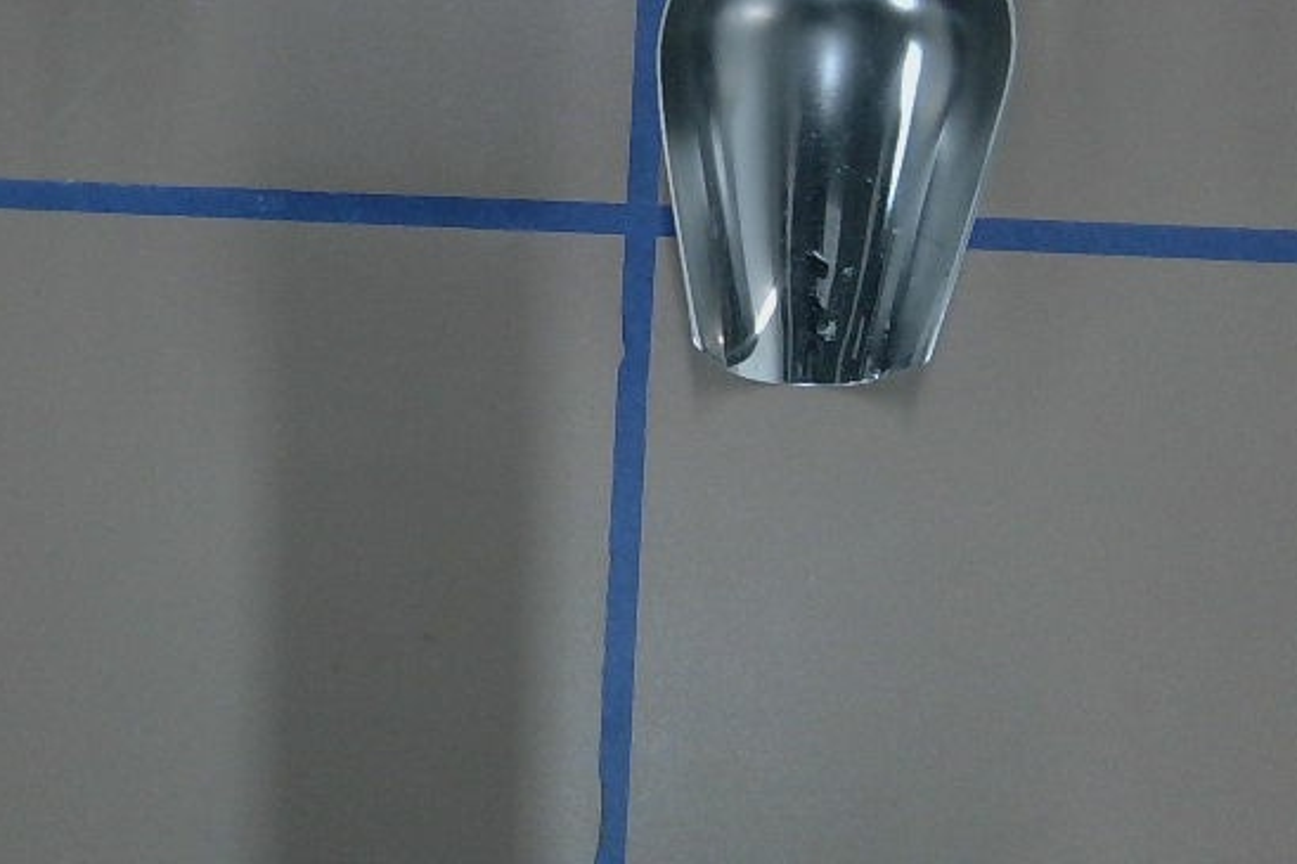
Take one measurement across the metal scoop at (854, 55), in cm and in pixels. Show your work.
Physical size: about 9.8 cm
Opposite edges: (661, 55), (1011, 55)
Apparent size = 1011 - 661 = 350 px
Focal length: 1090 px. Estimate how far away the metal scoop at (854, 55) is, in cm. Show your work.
Depth = focal length * physical size / apparent size = 1090 * 9.8 / 350 = 30.5 cm
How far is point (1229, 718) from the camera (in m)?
0.337
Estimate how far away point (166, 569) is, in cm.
36.1
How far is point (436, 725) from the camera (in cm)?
35.6
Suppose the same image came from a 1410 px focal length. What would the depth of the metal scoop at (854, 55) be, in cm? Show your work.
Depth = focal length * physical size / apparent size = 1410 * 9.8 / 350 = 39.5 cm
